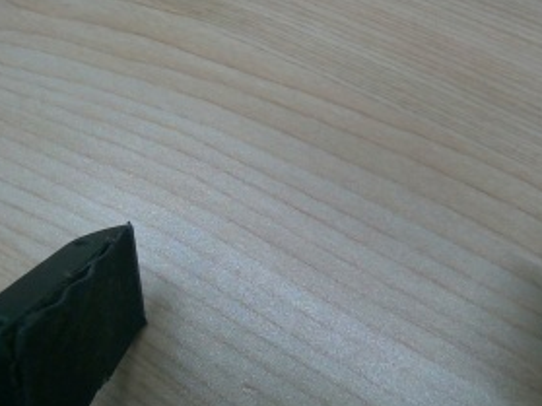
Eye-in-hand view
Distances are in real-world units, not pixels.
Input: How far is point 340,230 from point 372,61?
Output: 59mm
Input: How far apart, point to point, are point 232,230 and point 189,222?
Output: 11mm
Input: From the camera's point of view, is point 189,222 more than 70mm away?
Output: Yes
